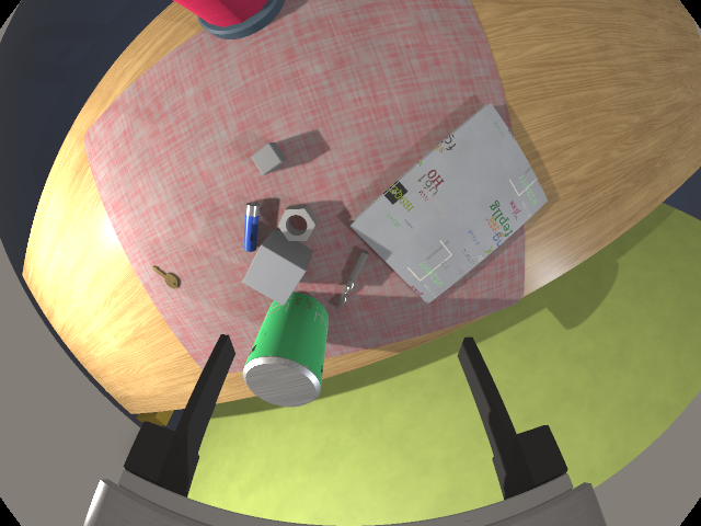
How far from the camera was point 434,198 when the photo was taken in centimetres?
23.9

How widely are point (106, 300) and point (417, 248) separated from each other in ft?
1.667

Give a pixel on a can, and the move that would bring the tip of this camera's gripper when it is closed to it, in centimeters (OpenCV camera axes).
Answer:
[289,353], offset (-5.0, 3.9, 10.3)

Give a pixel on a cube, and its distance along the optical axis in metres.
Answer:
(278,266), 0.231 metres

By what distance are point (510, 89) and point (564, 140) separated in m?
0.094

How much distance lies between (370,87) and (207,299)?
311 mm

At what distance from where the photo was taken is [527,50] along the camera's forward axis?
17.0 cm

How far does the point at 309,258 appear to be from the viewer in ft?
0.839

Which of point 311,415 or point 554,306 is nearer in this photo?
point 554,306

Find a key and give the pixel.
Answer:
(168,277)

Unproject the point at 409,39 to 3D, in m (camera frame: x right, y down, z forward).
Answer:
(0.055, -0.209, 0.180)

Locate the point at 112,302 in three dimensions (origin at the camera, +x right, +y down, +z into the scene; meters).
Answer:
(-0.413, 0.069, 0.319)

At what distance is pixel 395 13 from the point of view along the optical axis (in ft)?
0.546

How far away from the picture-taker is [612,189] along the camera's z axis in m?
0.228

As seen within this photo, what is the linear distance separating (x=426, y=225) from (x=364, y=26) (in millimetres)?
208

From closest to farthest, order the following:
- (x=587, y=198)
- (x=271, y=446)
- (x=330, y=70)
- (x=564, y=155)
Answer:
(x=330, y=70), (x=564, y=155), (x=587, y=198), (x=271, y=446)

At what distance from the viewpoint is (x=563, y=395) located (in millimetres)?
360

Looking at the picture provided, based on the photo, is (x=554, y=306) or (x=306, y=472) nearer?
(x=306, y=472)

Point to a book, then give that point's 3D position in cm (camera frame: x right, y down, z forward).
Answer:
(454,205), at (10.2, -5.7, 24.1)

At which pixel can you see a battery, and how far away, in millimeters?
(251, 226), 249 millimeters

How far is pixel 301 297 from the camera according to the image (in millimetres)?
286

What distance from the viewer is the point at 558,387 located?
0.382 metres

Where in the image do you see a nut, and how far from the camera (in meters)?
(290, 229), 0.256 meters
